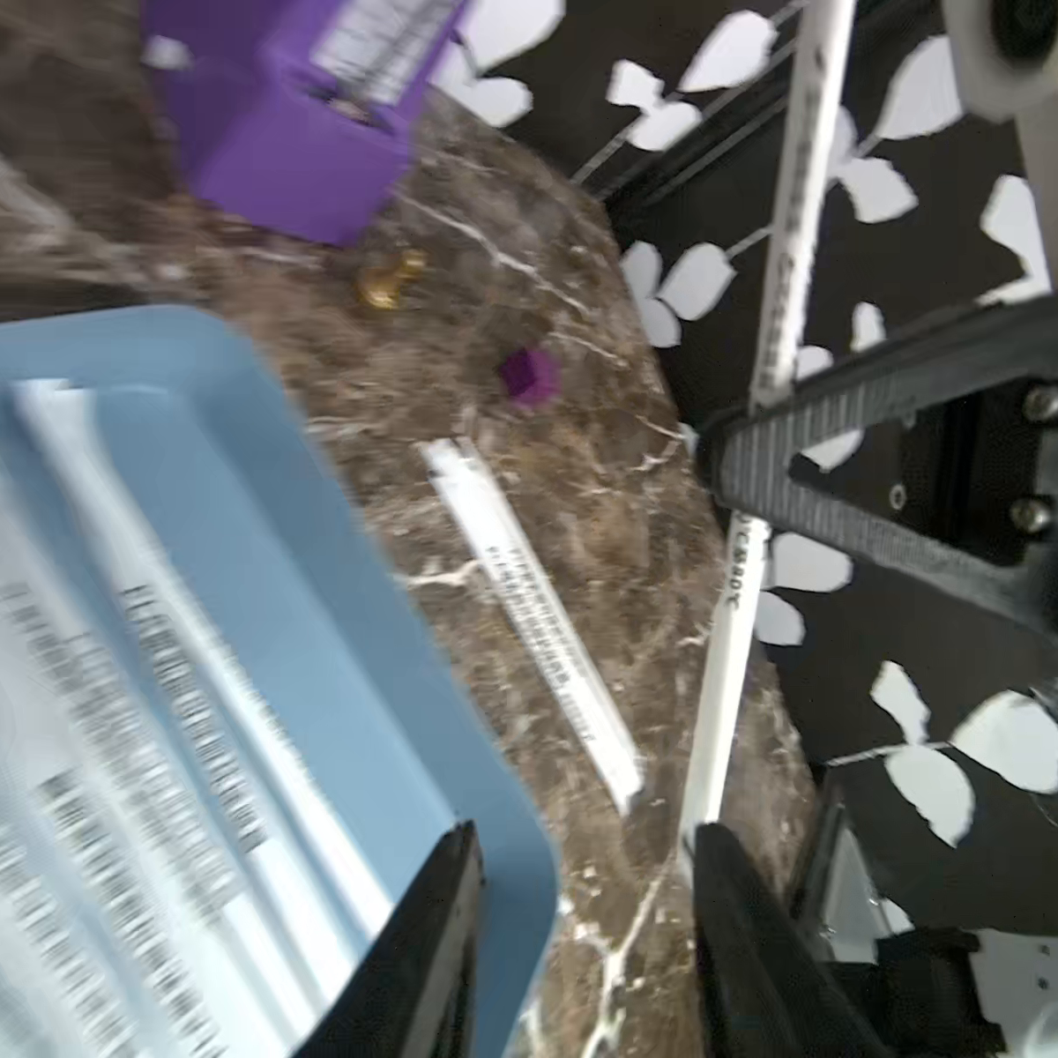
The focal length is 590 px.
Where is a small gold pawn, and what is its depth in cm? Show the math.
Location: (382, 280)
Edge pixels: (361, 296), (422, 269)
Apparent size = sqrt((422 - 361)**2 + (296 - 269)**2) = 67 px
Physical size ~ 3.8 cm
Depth = focal length * physical size / apparent size = 590 * 3.8 / 67 = 33.5 cm
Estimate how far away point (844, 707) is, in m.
0.71
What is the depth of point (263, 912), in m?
0.20
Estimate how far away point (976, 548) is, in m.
0.12
